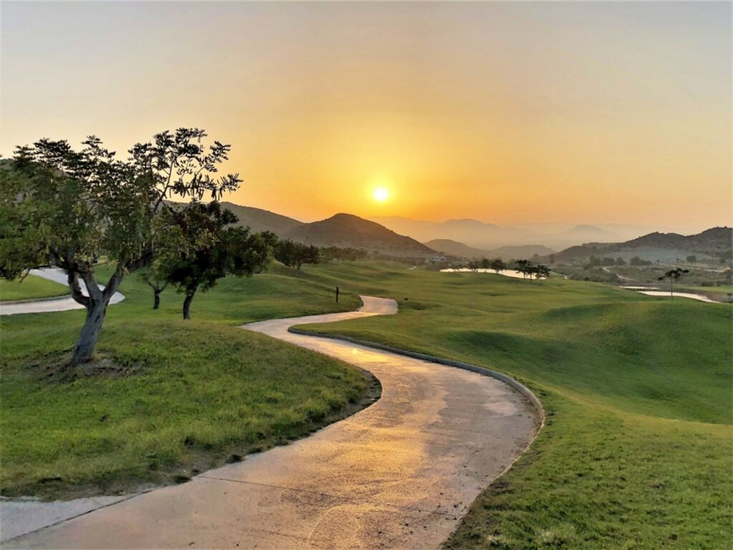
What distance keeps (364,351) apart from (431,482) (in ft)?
51.7

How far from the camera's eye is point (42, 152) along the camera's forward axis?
48.9ft

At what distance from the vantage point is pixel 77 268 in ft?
50.4

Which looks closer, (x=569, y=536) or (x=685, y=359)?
(x=569, y=536)

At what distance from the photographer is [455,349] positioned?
2869 cm

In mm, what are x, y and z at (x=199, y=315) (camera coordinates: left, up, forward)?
(13772, -3360, 38531)

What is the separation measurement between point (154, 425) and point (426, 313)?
37.9m

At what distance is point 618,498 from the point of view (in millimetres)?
8125

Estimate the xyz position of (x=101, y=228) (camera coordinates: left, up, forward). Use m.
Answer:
(8.45, 1.47, 14.86)

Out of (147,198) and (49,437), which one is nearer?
(49,437)

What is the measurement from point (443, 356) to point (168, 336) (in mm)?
12977

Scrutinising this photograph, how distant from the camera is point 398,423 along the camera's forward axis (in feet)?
42.0

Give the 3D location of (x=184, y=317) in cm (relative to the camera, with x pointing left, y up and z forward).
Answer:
(1225, -285, 3147)

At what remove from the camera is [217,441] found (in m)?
9.98

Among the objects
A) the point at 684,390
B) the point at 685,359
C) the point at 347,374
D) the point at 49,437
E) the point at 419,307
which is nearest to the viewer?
the point at 49,437

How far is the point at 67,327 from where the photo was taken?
23.2 meters

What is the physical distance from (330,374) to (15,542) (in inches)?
438

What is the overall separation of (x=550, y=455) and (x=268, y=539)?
21.4 ft

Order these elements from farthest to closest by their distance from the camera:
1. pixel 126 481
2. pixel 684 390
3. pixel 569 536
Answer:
pixel 684 390 > pixel 126 481 > pixel 569 536

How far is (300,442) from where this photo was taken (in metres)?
10.7

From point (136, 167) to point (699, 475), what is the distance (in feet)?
57.4

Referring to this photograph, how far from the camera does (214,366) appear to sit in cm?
1584

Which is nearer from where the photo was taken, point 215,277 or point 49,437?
point 49,437
